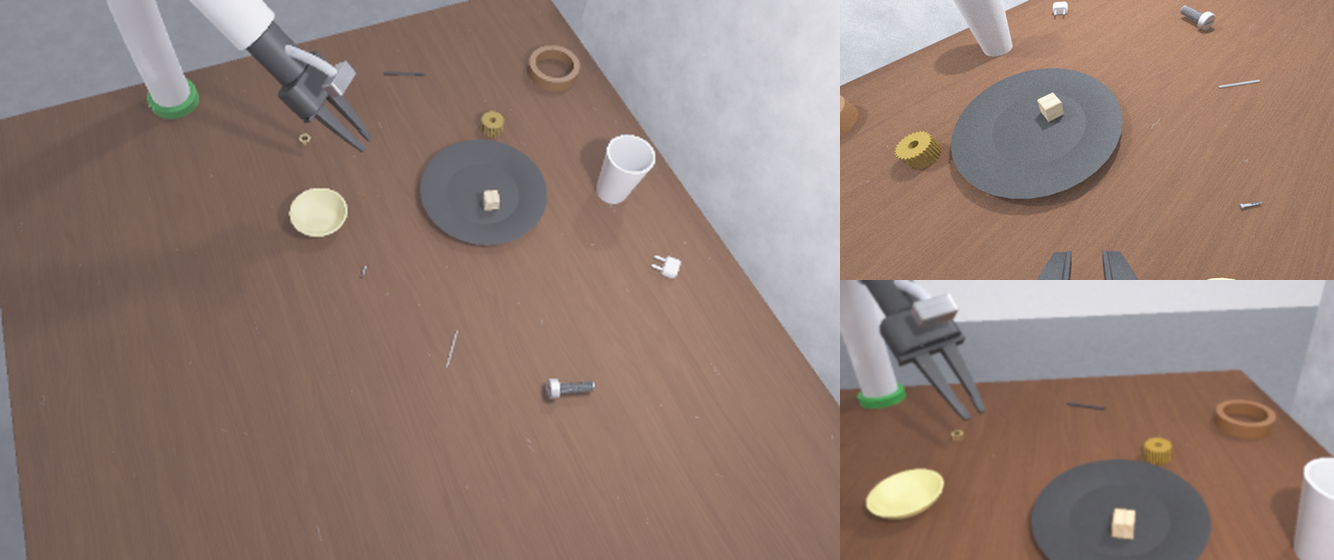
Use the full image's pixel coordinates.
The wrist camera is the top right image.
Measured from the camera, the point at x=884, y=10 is 518 millimeters away.
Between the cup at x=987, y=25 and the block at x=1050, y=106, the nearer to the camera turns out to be the block.
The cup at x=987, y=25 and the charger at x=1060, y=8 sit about 192 millimeters from each other.
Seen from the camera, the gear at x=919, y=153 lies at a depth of 277 millimeters.
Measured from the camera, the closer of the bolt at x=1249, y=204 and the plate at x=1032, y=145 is the bolt.
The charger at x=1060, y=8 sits 510 millimeters from the camera.
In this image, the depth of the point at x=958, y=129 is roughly 309 millimeters.
